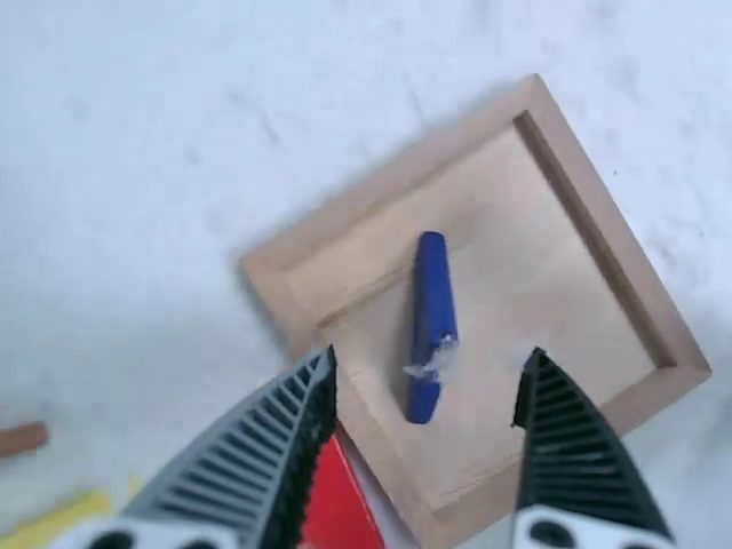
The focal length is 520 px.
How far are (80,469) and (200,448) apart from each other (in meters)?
0.117

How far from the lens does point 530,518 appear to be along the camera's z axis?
0.244 ft

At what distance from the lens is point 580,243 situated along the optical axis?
0.586 ft

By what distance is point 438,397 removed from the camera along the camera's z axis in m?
0.173

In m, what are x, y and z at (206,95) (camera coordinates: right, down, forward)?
(-0.054, -0.061, 0.176)

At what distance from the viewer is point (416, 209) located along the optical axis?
17.7 cm

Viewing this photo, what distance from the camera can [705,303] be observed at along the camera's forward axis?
18.4cm

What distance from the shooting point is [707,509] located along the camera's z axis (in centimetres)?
18.6

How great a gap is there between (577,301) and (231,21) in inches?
5.98

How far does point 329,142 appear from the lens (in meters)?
0.178

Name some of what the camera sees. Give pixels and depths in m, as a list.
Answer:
- tray (389, 185): 0.175 m

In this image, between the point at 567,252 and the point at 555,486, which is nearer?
the point at 555,486

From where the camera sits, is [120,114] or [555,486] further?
[120,114]

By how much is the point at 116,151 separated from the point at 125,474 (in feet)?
0.361

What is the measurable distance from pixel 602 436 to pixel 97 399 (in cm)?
15.9

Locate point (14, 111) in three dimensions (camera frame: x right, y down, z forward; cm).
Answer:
(-11.8, -5.5, 17.3)

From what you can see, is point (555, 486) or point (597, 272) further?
point (597, 272)

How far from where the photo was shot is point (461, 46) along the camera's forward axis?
0.178 metres
